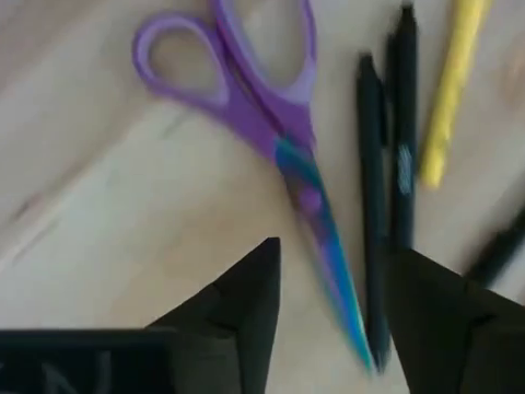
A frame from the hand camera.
Up or down from the gripper's aim in the wrist cam: how far to the purple-handled scissors? Measure in m.
=> 0.035 m up.
Up or down from the gripper's aim in the wrist cam: how far to the yellow pen near (451,85)? Measure in m.
=> 0.046 m up.
Up or down from the gripper's aim in the wrist cam: how far to the black pen near (371,91)? Measure in m.
=> 0.044 m up.
Should the jaws be shifted right to match up with the yellow pen near (451,85)?
=> Yes.
